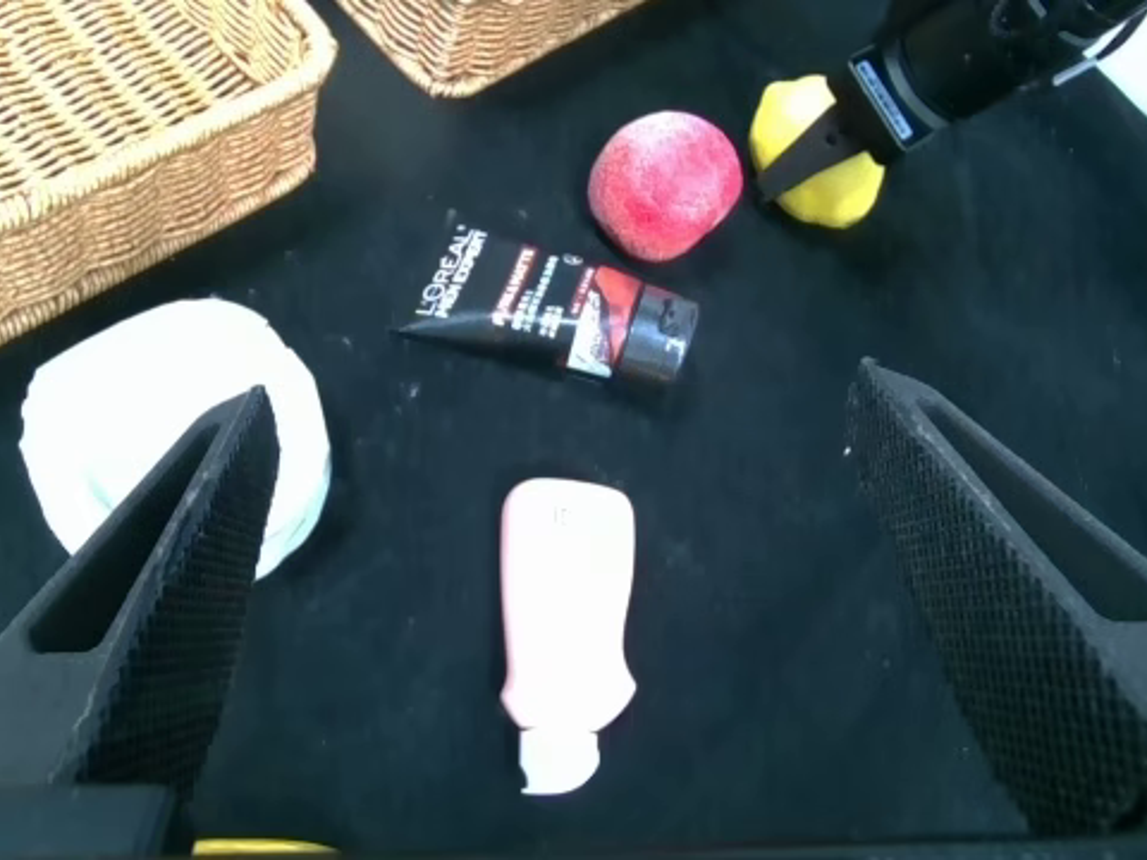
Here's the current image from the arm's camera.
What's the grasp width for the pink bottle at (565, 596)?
5 cm or so.

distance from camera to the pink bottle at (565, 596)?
It's roughly 29 cm from the lens.

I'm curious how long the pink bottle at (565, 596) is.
11 cm, roughly.

